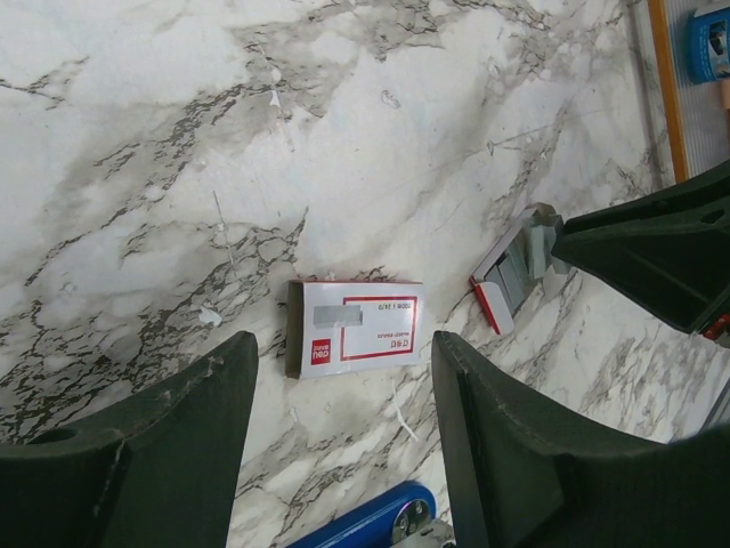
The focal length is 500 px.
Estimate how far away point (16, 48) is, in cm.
13.6
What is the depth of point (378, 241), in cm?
23.0
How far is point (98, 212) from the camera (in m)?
0.153
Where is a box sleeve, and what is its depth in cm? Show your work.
Location: (357, 328)
Edge pixels: (354, 371), (356, 280)
Size in pixels = √((356 − 354)² + (371 − 280)²) = 91 px
Actual size ≈ 3.9 cm
Distance = focal length × actual size ÷ size in pixels = 500 × 3.9 ÷ 91 = 21.4 cm
